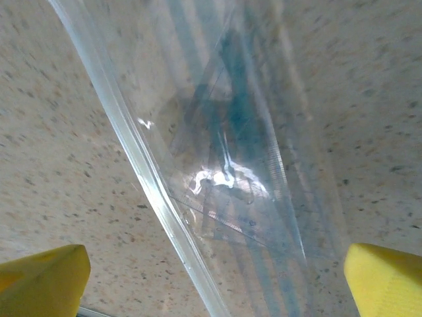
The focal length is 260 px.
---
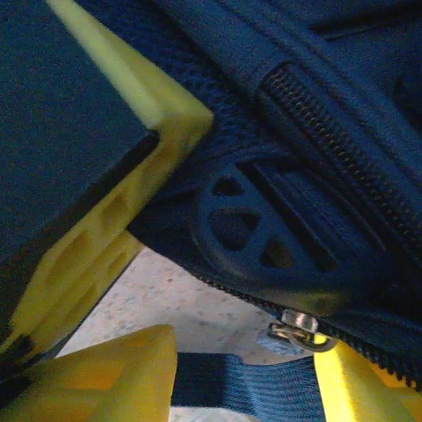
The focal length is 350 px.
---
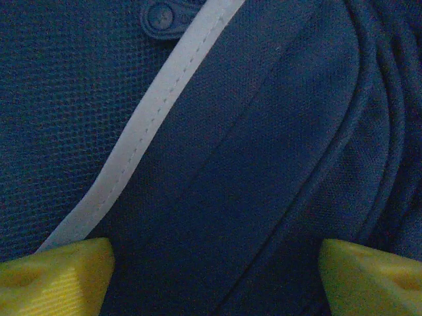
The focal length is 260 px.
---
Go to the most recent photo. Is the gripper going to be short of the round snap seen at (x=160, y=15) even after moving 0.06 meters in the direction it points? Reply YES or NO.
NO.
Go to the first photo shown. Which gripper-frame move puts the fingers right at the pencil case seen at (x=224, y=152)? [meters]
0.004 meters right / 0.023 meters up / 0.041 meters forward.
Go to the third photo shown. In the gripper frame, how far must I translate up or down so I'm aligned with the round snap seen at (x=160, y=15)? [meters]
0.077 meters up.
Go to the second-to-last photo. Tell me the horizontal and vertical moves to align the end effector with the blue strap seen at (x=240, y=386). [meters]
0.002 meters left / 0.055 meters down.
